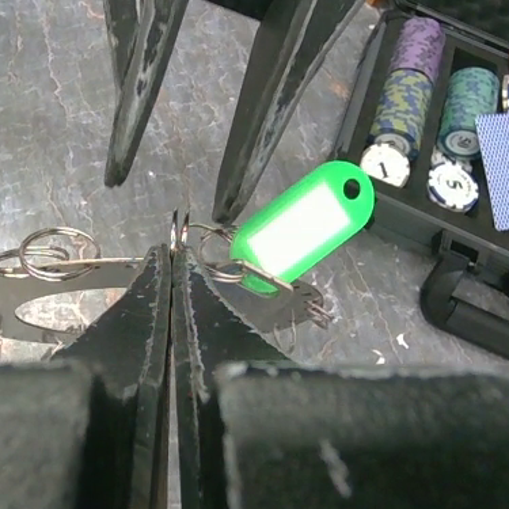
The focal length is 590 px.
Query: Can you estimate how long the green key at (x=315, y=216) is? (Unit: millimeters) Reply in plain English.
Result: I'd guess 43 mm.
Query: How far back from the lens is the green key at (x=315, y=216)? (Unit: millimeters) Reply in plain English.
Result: Maybe 165 mm.
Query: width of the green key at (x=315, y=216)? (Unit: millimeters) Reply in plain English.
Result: 21 mm wide.
